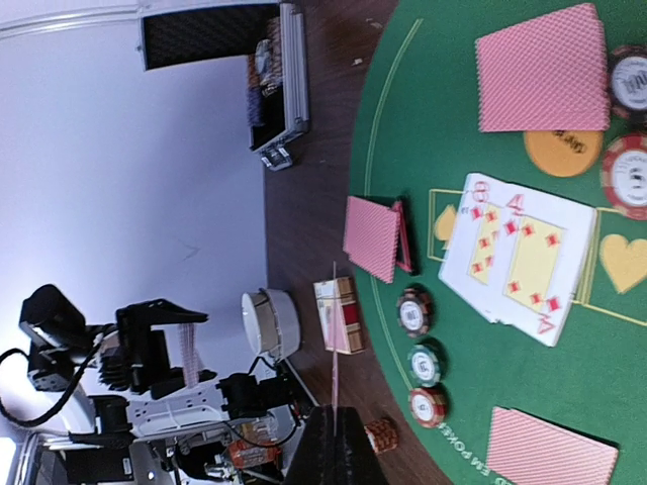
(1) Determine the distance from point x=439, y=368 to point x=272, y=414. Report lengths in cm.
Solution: Around 78.1 cm, point to point.
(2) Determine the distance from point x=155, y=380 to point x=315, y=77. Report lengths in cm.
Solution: Around 43.1 cm, point to point.
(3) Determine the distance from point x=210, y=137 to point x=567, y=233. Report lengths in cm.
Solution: Around 67.2 cm, point to point.
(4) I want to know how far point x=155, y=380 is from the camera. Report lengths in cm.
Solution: About 33.8 cm.
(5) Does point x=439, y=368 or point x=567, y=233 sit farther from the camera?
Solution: It would be point x=439, y=368.
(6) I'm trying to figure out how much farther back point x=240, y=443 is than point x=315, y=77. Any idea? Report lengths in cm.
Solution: Roughly 49.2 cm.
